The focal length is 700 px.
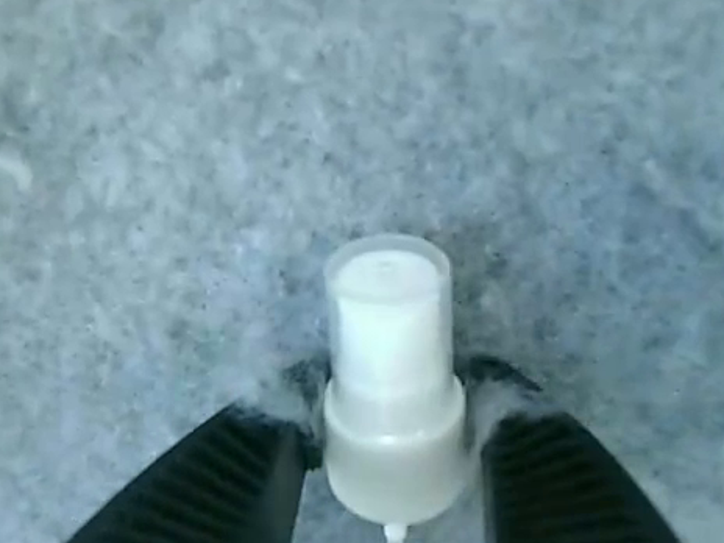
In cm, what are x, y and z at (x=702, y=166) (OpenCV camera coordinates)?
(4.8, -1.5, 10.0)

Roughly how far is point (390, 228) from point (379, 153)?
0.46 inches

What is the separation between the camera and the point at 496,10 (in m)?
0.09

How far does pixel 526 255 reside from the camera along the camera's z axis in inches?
4.22

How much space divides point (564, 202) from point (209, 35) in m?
0.06

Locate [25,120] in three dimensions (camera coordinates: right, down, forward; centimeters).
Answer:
(-4.8, -2.2, 10.1)

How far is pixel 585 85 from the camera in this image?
0.10 meters

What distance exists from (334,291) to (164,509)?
0.119 feet

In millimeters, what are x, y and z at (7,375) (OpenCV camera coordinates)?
(-62, 18, 121)

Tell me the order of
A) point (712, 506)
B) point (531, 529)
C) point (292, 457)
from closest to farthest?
point (531, 529) → point (292, 457) → point (712, 506)

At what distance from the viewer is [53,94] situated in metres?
0.10

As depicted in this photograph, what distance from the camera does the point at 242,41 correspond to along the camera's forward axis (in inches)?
3.73

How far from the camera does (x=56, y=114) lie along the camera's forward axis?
3.95 inches

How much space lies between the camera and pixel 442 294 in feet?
0.31

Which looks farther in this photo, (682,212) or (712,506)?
(712,506)

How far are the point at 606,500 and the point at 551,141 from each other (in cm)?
4.8

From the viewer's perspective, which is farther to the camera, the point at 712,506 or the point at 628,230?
the point at 712,506

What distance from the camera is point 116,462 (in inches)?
5.09

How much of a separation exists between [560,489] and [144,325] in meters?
0.07

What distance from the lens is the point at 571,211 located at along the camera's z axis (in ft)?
0.34

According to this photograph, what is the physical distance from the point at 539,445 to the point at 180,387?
60 mm

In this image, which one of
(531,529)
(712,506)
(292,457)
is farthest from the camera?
(712,506)
